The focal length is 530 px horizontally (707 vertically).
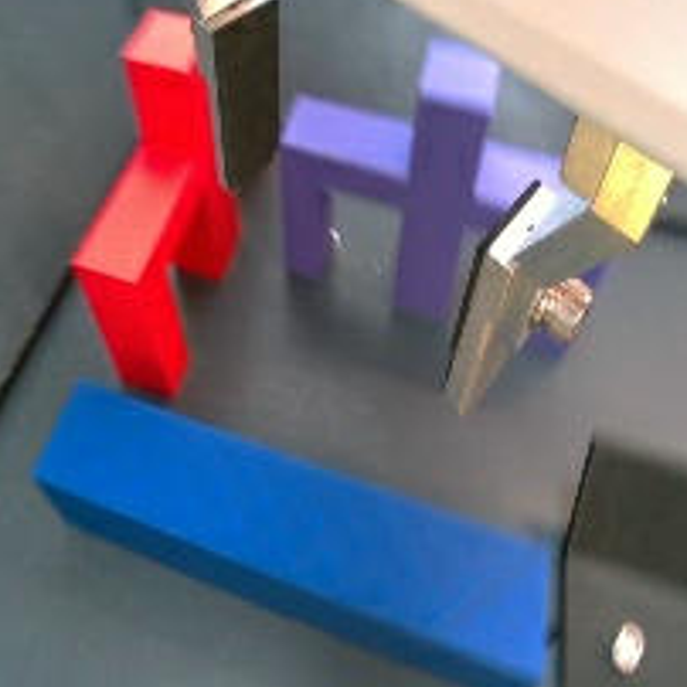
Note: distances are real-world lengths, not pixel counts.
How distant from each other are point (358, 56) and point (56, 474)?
0.26m

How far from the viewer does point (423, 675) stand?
21.3cm

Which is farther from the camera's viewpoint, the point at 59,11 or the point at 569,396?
the point at 59,11

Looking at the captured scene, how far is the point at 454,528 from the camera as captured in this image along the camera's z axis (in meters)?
0.20

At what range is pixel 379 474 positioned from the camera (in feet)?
0.83

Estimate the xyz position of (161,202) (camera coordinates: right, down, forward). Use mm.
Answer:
(-81, -47, 233)

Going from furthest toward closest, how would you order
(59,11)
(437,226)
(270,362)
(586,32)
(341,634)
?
(59,11)
(270,362)
(437,226)
(341,634)
(586,32)

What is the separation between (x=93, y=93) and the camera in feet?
1.06

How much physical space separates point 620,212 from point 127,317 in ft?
0.64

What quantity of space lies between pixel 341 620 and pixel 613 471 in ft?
0.39

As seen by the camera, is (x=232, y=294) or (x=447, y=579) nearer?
(x=447, y=579)

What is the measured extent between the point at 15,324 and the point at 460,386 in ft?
0.76

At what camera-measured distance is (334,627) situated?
0.685 ft

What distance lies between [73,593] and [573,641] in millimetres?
209

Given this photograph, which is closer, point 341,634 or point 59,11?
point 341,634

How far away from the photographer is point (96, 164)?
0.32 metres

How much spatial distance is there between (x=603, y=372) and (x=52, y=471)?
0.870 feet

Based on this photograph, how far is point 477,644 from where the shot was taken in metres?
0.18

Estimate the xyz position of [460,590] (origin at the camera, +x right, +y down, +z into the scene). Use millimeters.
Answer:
(42, 67, 192)

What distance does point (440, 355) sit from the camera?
0.934ft

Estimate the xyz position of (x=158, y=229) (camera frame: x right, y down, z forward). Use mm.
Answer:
(-80, -37, 226)

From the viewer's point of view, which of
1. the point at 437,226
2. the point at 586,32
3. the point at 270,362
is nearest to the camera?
the point at 586,32

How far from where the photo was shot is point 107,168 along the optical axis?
324mm
